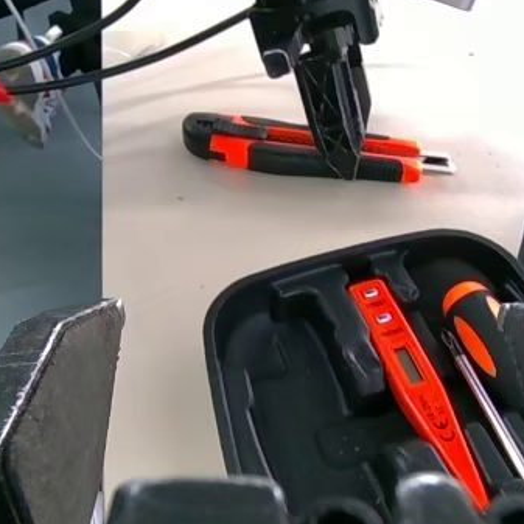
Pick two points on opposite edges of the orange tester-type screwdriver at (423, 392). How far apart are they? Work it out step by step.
Real span: about 1.8 cm
Endpoints: (399, 406), (440, 384)
Span in pixels = sqrt((440 - 399)^2 + (406 - 384)^2) = 47 px
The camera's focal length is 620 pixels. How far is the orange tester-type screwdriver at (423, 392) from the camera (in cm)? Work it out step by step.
Depth = focal length * real span / span in pixels = 620 * 1.8 / 47 = 23.7 cm
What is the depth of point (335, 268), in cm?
26.3
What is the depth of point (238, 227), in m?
0.31
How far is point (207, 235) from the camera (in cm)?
30.6
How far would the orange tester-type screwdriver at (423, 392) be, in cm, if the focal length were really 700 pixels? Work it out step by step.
Depth = focal length * real span / span in pixels = 700 * 1.8 / 47 = 26.8 cm
